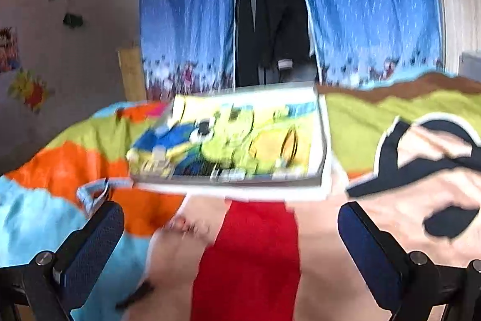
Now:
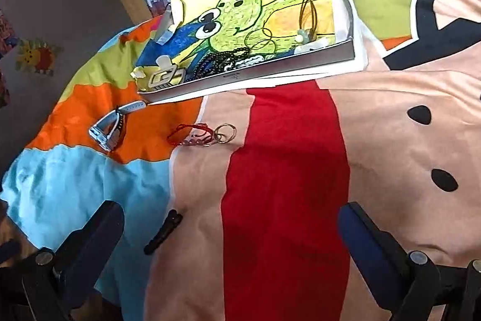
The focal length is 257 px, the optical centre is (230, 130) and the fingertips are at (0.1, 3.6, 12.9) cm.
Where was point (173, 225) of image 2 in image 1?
[144, 292]
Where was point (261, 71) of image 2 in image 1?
[241, 186]
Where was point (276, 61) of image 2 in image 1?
[256, 180]
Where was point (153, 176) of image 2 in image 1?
[132, 248]
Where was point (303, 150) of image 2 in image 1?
[265, 256]
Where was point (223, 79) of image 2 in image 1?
[207, 185]
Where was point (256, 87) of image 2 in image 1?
[234, 198]
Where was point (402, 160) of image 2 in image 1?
[344, 271]
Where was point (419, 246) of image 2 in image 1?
out of view
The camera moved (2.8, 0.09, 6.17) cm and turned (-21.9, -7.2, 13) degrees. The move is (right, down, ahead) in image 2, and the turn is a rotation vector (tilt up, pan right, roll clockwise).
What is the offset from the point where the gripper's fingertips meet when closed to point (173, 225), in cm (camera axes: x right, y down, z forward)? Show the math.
Match in image 1: (144, 292)
Lens distortion: too large to triangulate
Depth by eye ≈ 24.8 cm
Right of the camera ≈ -6.0 cm
Down from the camera ≈ 9.8 cm
Offset = (right, down, depth) − fingertips = (-6.0, 9.8, 24.8) − (0.1, 3.6, 12.9) = (-6.1, 6.2, 11.9) cm
Between the fingers? no
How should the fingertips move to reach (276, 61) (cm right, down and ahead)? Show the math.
Match in image 1: (256, 180)
Lens distortion: too large to triangulate
Depth by eye ≈ 30.7 cm
Right of the camera ≈ 5.6 cm
Down from the camera ≈ -8.6 cm
Offset = (right, down, depth) − fingertips = (5.6, -8.6, 30.7) − (0.1, 3.6, 12.9) = (5.5, -12.2, 17.8) cm
Between the fingers? no
